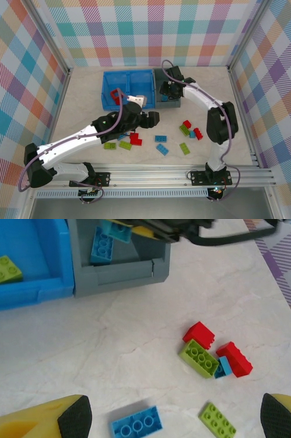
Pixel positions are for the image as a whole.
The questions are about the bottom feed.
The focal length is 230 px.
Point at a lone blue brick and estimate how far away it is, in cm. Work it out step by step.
Pixel: (135, 426)
Edge pixels: (112, 436), (159, 417)
Apparent size = √((159 - 112)² + (436 - 417)²) = 51 px
Real size ≈ 6.5 cm
Depth = focal length × real size / apparent size = 230 × 6.5 / 51 = 29.3 cm
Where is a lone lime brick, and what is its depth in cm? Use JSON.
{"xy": [218, 423], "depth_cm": 35.9}
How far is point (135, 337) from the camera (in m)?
0.363
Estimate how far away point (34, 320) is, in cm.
30.6
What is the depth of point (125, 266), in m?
0.335
